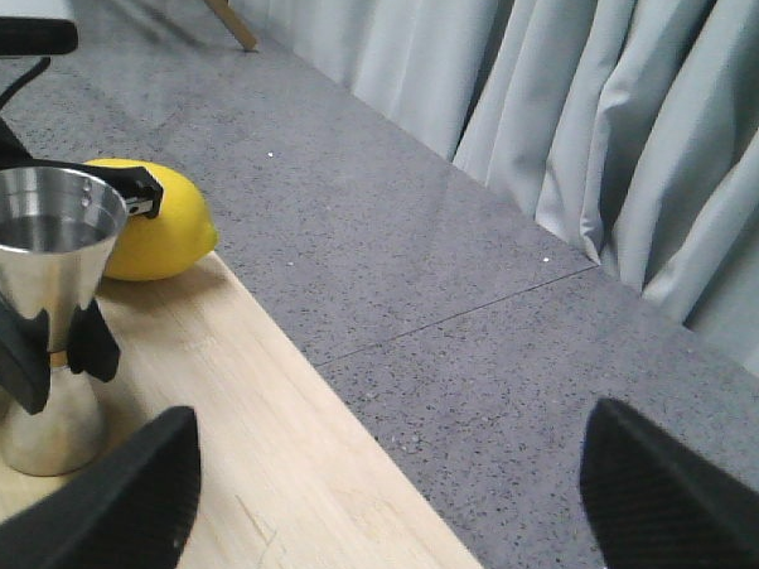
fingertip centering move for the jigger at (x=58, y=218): 11.2 cm left; 1.7 cm up
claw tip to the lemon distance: 24.6 cm
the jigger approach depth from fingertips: 10.2 cm
